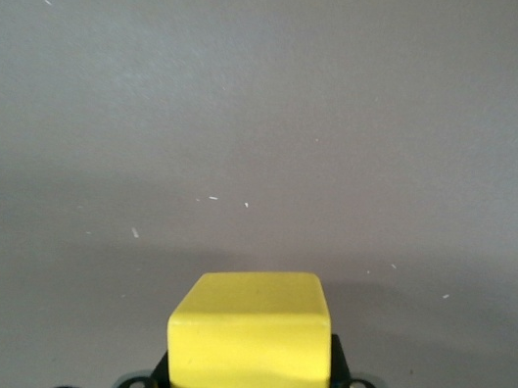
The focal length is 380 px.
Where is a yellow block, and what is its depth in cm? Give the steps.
Position in the image: (249, 333)
Edges: (168, 361), (329, 361)
Span in the image = 329 - 168 = 161 px
Real span: about 5.0 cm
Distance = focal length * real span / span in the image = 380 * 5.0 / 161 = 11.8 cm
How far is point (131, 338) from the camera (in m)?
0.241
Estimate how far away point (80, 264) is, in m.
0.237
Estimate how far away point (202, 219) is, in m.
0.227
